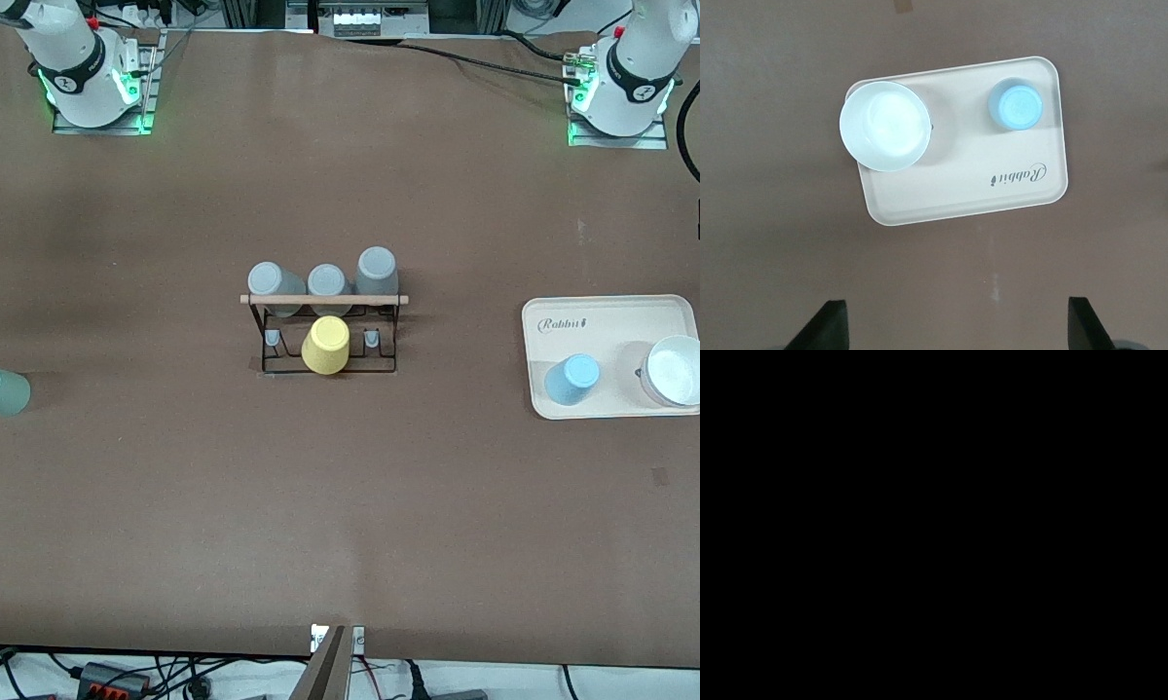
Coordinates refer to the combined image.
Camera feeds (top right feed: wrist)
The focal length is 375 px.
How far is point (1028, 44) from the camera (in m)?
0.531
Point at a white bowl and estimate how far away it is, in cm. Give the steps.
Position in the image: (885, 125)
Endpoints: (853, 94), (917, 158)
Apparent size = sqrt((917 - 853)**2 + (158 - 94)**2) = 91 px
Physical size ~ 11.9 cm
Depth = focal length * physical size / apparent size = 375 * 11.9 / 91 = 49.0 cm
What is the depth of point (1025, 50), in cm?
53.3
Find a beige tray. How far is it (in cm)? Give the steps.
Position in the image: (961, 204)
Endpoints: (950, 68), (970, 213)
Apparent size = sqrt((970 - 950)**2 + (213 - 68)**2) = 146 px
Physical size ~ 21.9 cm
Depth = focal length * physical size / apparent size = 375 * 21.9 / 146 = 56.2 cm
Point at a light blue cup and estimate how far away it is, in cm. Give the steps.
Position in the image: (1016, 106)
Endpoints: (1015, 79), (1015, 130)
Apparent size = 130 - 79 = 51 px
Physical size ~ 6.2 cm
Depth = focal length * physical size / apparent size = 375 * 6.2 / 51 = 45.6 cm
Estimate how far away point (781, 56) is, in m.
0.521
